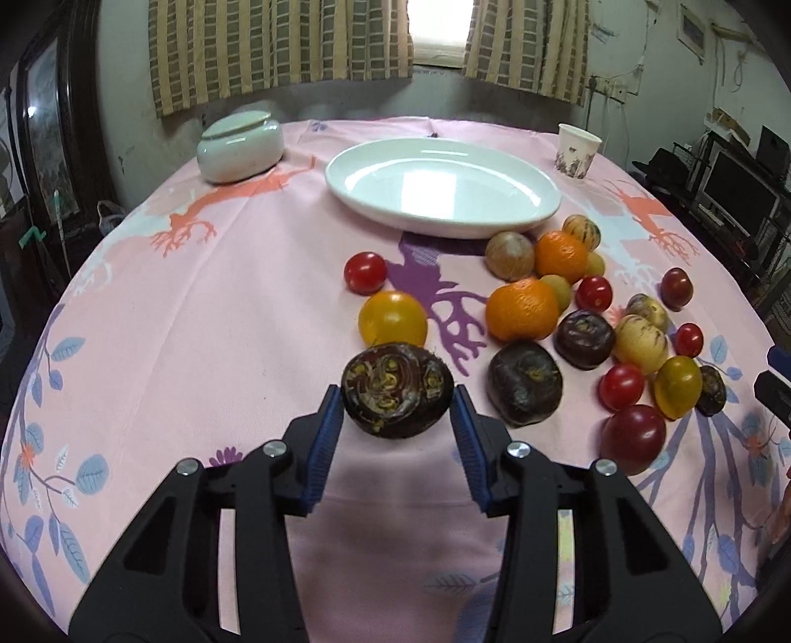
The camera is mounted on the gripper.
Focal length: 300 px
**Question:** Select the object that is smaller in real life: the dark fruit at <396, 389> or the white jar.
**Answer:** The dark fruit

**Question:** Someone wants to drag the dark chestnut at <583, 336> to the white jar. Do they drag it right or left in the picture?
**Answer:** Left

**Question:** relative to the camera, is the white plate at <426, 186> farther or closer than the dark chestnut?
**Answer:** Farther

